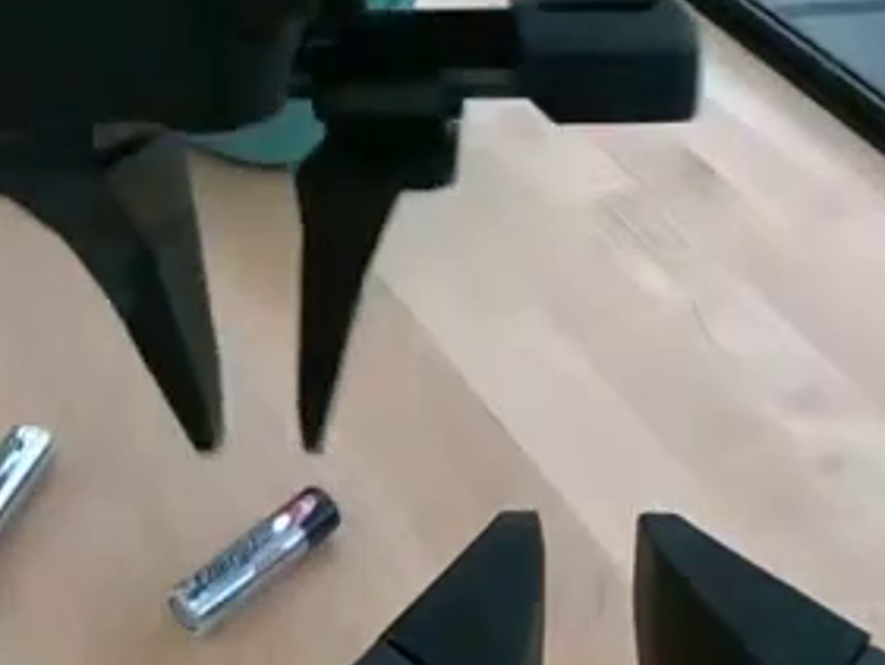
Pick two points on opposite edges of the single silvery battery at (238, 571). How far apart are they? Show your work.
Actual size ≈ 5.0 cm
Endpoints: (177, 620), (331, 500)
Size in pixels = √((331 − 177)² + (620 − 500)²) = 195 px
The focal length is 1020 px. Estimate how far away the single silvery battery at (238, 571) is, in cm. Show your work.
Depth = focal length × actual size ÷ size in pixels = 1020 × 5.0 ÷ 195 = 26.2 cm
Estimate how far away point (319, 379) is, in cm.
22.7
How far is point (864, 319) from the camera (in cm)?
42.0
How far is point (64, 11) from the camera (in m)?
0.13
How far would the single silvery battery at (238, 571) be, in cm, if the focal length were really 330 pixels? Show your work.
Depth = focal length × actual size ÷ size in pixels = 330 × 5.0 ÷ 195 = 8.5 cm
